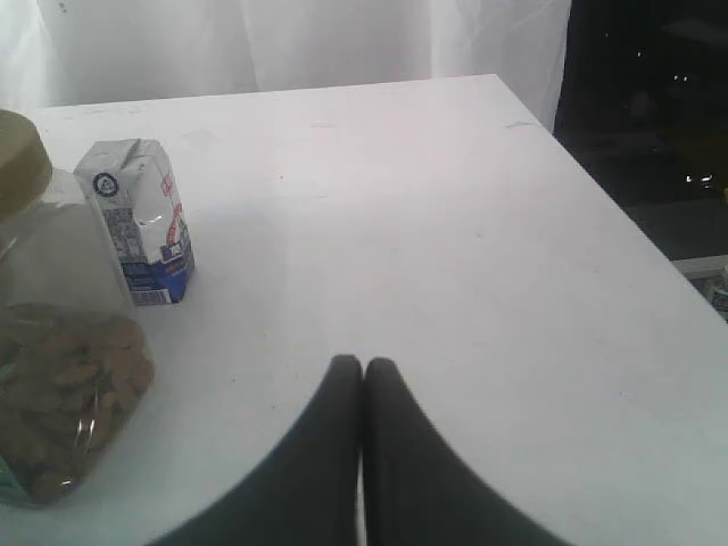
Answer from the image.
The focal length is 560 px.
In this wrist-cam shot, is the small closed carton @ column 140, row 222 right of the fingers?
Nope

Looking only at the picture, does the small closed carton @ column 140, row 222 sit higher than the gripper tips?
Yep.

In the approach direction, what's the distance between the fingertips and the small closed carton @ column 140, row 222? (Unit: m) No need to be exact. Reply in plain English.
To be level with the small closed carton @ column 140, row 222, the gripper must still advance 0.23 m.

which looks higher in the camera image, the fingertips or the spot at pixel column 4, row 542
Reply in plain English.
The fingertips are higher in the camera image.

